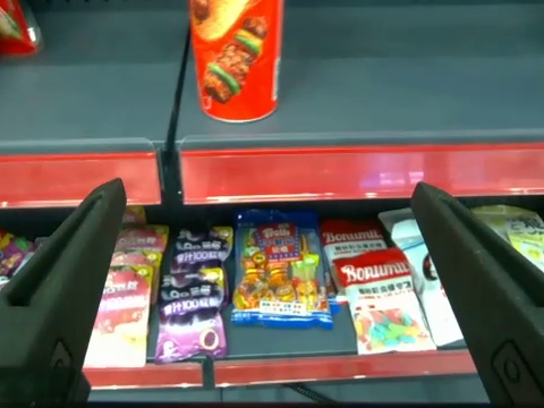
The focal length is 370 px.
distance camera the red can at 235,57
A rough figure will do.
26 cm
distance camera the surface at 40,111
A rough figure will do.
30 cm
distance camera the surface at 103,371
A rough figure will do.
54 cm
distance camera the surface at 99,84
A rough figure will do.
33 cm
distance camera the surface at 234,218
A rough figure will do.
71 cm
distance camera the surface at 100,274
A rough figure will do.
10 cm
